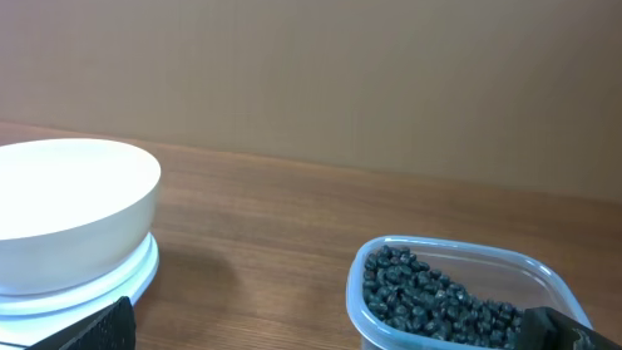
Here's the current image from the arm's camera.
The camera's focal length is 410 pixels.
* **range to the white bowl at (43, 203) from gripper tips:** 0.38 m
